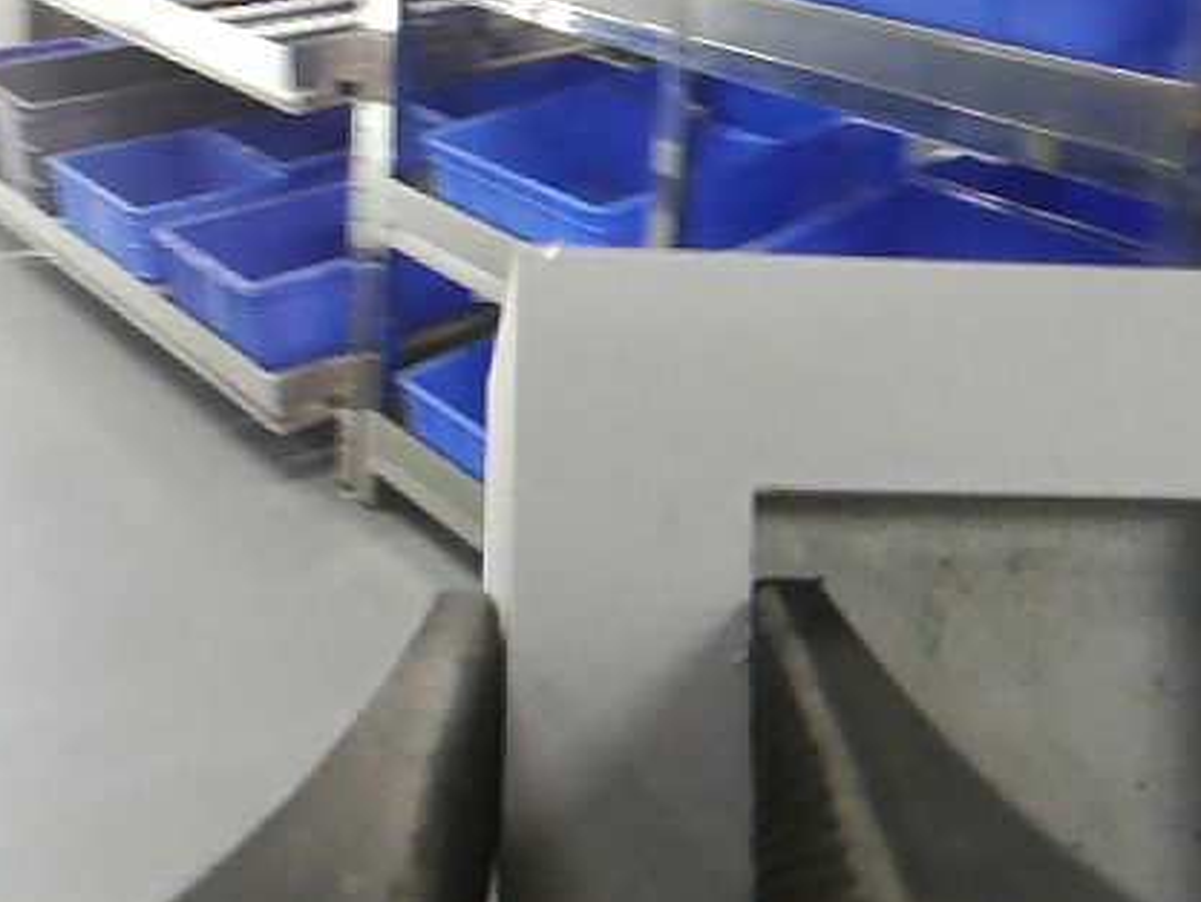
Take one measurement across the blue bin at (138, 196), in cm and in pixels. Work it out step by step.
True size ≈ 35.9 cm
Opposite edges: (82, 239), (217, 136)
Size in pixels = sqrt((217 - 82)^2 + (239 - 136)^2) = 170 px
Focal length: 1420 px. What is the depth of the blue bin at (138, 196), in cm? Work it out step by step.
Distance from the camera = focal length * true size / size in pixels = 1420 * 35.9 / 170 = 299.9 cm
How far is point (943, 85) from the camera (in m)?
1.381
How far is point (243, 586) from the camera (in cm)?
216.3
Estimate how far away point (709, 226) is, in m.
1.768
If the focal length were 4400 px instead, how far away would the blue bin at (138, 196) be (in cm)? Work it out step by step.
Distance from the camera = focal length * true size / size in pixels = 4400 * 35.9 / 170 = 929.2 cm
